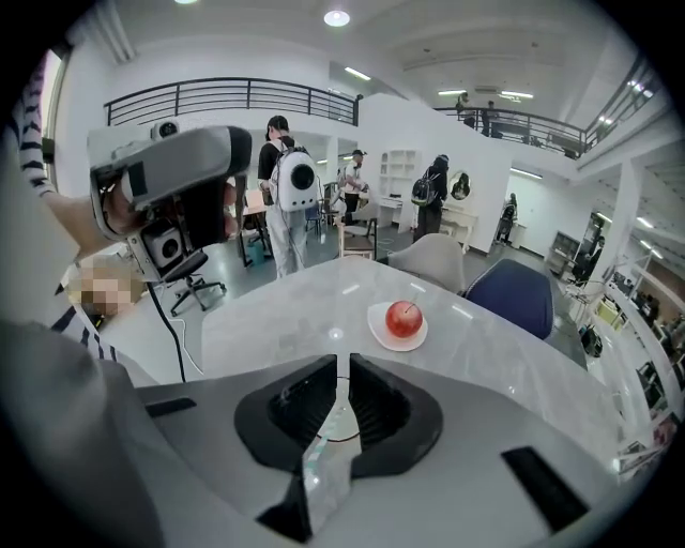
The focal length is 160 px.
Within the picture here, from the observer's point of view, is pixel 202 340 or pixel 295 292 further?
pixel 295 292

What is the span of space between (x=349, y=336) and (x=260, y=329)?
212 mm

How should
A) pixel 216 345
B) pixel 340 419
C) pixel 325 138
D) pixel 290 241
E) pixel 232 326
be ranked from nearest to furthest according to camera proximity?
pixel 340 419 < pixel 216 345 < pixel 232 326 < pixel 290 241 < pixel 325 138

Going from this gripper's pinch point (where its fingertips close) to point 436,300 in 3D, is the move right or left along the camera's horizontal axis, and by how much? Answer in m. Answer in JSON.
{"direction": "right", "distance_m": 0.292}

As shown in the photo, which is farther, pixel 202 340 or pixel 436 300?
pixel 436 300

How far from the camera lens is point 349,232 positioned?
2.110m

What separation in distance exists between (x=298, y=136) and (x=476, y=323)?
4.908 m

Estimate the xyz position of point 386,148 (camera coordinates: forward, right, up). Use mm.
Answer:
(3318, 1079, 3124)

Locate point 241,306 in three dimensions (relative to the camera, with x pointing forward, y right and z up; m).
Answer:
(0.414, -0.291, -0.092)

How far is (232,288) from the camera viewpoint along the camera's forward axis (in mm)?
1811

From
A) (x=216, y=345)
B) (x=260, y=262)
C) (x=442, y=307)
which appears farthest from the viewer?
(x=260, y=262)

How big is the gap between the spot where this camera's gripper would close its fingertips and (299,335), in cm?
27.0

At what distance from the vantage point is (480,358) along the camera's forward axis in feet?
0.894

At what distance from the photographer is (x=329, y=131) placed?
336.3cm

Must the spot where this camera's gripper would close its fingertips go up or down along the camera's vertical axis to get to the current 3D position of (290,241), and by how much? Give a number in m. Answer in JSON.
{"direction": "up", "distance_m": 0.350}

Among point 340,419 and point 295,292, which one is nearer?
point 340,419

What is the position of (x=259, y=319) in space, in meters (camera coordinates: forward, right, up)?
(0.379, -0.214, -0.115)

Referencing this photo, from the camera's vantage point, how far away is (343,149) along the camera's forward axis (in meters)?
4.166

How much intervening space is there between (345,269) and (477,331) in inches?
18.60

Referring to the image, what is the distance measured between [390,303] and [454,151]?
385.0 centimetres

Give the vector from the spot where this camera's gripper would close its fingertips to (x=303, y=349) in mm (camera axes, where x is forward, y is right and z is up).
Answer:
(208, -76, -103)

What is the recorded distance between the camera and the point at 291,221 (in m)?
1.270

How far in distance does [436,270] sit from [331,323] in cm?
76.4

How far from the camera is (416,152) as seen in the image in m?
2.910

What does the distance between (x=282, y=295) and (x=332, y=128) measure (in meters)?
4.848

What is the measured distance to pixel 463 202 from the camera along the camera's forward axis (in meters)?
2.661

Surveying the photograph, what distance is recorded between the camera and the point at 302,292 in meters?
0.482
